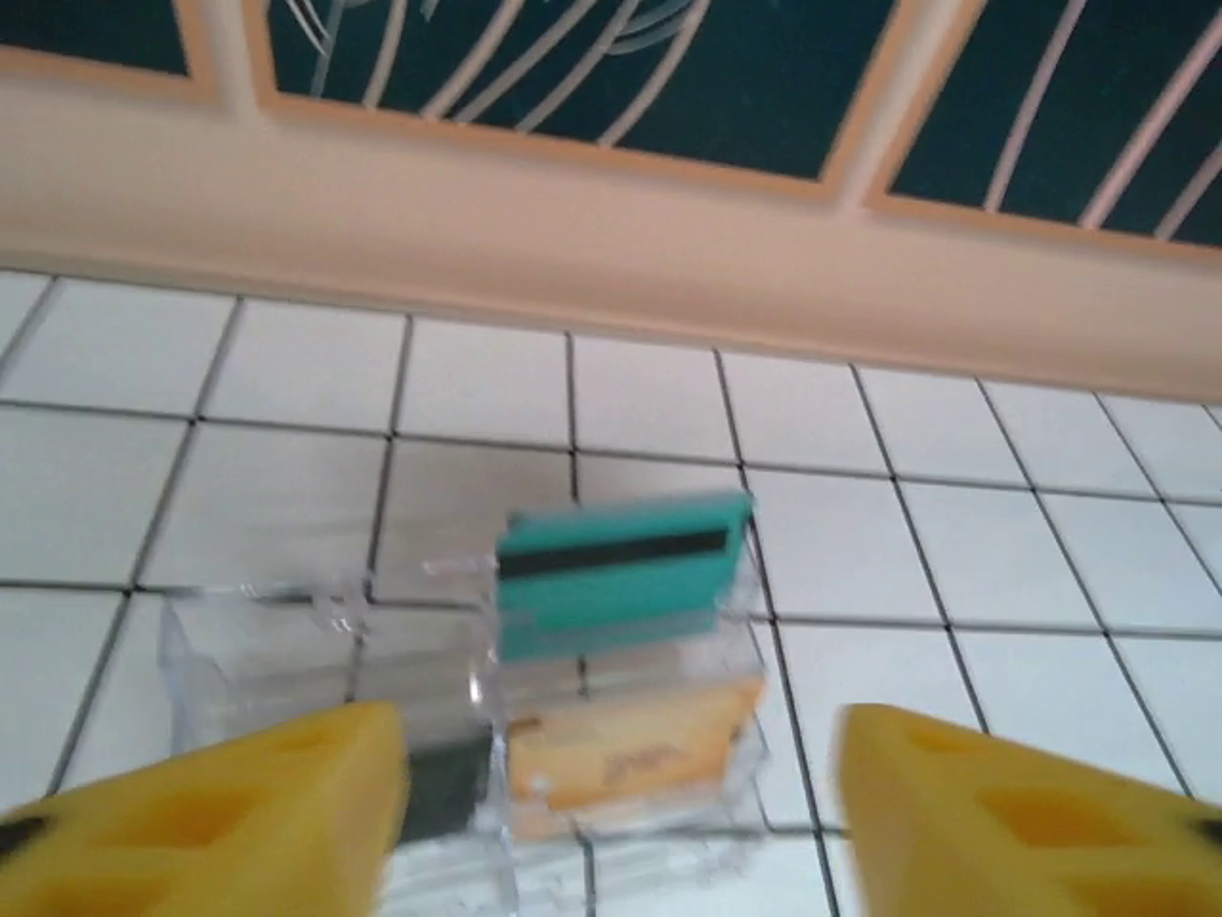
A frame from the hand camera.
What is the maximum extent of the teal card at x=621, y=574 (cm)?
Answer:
Somewhere around 9.1 cm.
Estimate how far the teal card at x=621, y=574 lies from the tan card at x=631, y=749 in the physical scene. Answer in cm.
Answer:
Somewhere around 6.2 cm.
